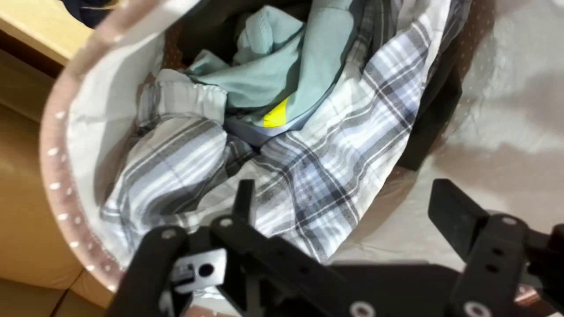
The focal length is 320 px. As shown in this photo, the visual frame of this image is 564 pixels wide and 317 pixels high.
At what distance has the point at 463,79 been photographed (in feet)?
1.314

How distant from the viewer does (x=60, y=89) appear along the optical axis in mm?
146

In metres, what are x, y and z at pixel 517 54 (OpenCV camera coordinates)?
(0.223, -0.100, 0.309)

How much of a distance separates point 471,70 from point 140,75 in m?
0.363

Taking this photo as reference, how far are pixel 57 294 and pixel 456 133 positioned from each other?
121.1 cm

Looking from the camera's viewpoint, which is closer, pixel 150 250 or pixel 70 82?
pixel 150 250

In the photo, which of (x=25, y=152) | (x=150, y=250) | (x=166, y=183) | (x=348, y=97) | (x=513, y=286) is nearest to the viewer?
(x=513, y=286)

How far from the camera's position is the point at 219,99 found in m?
0.298

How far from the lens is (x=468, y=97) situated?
0.392 metres

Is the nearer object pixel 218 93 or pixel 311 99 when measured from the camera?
pixel 311 99

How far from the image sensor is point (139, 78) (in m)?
0.274

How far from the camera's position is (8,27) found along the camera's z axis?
0.583m

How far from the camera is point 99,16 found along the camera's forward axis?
566 mm

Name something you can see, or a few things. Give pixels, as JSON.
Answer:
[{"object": "carrier bag", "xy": [55, 175]}, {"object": "cloth", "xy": [333, 175]}]

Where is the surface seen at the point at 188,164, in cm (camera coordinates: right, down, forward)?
(-6.8, 0.3, 22.9)

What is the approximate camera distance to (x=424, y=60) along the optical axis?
25.5 cm

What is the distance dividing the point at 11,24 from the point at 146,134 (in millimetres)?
525

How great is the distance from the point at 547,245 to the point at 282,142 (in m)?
0.188
